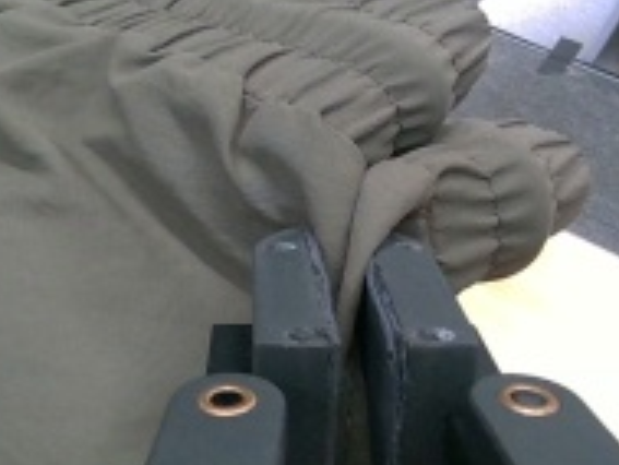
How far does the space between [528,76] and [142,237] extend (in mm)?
1410

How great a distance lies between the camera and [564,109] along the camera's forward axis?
53.38 inches

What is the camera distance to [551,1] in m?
1.585

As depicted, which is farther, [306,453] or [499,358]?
[499,358]

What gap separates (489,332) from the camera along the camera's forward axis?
27.6cm

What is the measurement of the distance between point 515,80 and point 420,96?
1378mm

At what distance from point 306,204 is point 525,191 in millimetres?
37

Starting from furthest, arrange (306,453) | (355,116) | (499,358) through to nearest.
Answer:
(499,358), (355,116), (306,453)

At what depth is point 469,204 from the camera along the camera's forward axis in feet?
0.368

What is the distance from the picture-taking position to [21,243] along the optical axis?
0.117 metres

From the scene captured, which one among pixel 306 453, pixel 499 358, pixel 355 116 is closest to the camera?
pixel 306 453

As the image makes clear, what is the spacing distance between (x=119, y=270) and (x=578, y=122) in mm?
1342

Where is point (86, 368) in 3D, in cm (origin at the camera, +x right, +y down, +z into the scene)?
(-3.3, 2.0, 10.2)

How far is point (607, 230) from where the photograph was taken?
1.162 metres

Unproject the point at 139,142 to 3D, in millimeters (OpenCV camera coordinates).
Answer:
(-28, -15, 117)

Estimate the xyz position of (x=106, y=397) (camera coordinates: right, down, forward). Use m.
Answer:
(-0.029, 0.023, 0.099)

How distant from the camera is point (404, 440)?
0.076 meters

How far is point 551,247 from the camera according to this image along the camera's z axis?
12.03 inches

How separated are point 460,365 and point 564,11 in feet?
5.416

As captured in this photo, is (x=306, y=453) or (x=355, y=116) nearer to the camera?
(x=306, y=453)

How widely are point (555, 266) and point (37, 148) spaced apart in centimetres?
23.1

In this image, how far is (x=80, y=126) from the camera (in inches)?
5.06
